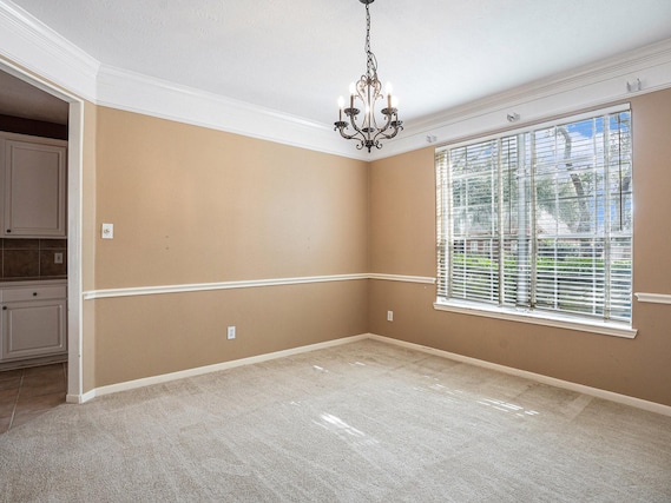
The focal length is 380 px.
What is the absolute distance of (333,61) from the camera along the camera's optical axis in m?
3.05

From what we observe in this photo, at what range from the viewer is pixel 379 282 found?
16.8ft

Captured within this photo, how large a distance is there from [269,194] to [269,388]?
2037 mm

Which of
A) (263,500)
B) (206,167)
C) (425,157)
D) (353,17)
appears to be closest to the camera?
(263,500)

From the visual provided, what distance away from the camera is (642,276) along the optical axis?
299 centimetres

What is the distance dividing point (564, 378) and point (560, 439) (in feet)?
3.50

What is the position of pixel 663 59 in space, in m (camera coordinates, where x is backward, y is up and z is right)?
(-2.88, 1.44, 2.45)

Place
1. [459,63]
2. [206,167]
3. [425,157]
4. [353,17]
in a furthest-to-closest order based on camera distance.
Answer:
[425,157] → [206,167] → [459,63] → [353,17]

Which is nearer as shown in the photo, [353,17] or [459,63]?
[353,17]

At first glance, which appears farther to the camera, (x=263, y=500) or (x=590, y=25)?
(x=590, y=25)

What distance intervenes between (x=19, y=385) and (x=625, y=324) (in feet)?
17.3

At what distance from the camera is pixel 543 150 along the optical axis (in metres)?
3.57

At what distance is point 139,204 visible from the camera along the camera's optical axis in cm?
335

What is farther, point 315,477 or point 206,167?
point 206,167

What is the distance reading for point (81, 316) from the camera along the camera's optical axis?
119 inches

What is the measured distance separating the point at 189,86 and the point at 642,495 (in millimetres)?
4344

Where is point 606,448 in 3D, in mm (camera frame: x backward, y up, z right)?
(-2404, -1233, 1697)

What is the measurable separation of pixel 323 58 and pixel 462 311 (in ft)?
9.41

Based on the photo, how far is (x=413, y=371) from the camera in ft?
12.7

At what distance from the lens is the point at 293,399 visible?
314 centimetres

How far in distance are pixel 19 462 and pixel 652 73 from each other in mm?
5041

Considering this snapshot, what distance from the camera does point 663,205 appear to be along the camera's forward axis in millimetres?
2886

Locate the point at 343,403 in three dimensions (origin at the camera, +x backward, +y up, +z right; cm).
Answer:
(-308, -123, 7)
